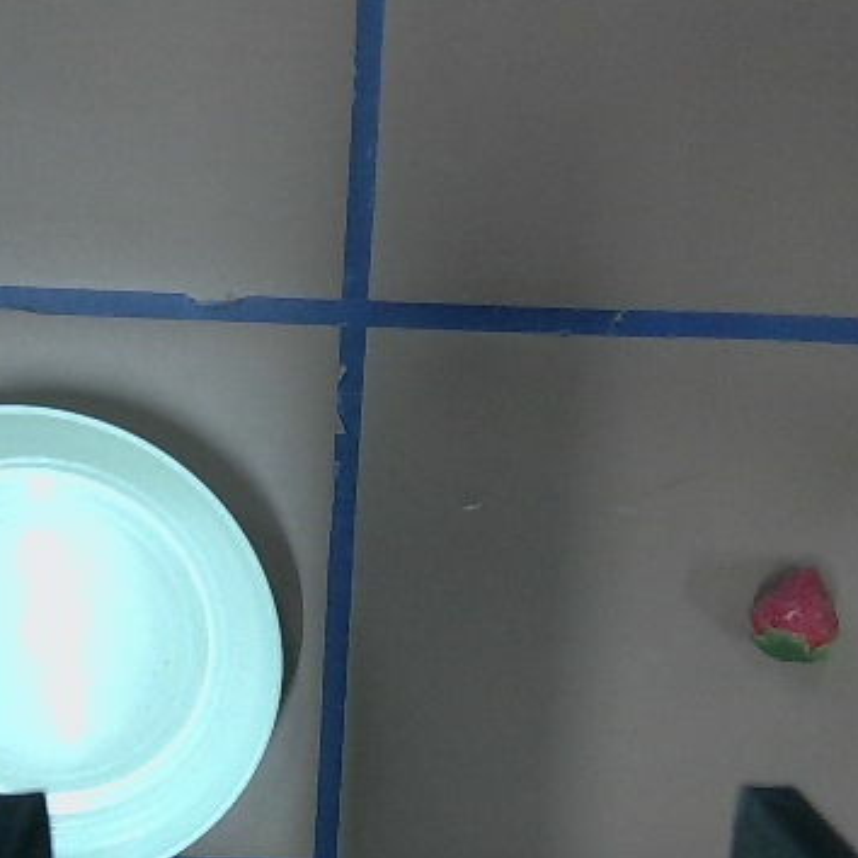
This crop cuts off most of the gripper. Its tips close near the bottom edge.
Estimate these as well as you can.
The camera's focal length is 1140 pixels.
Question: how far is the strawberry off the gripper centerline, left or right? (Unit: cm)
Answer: For the strawberry: 16.7 centimeters to the right.

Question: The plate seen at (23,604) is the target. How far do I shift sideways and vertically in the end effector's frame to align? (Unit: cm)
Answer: Move the gripper 13.1 centimeters to the left and 4.5 centimeters down.

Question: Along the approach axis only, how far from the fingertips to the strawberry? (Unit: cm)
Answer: Something like 27.4 centimeters.

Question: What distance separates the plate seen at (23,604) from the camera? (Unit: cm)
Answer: About 45.2 centimeters from the camera.

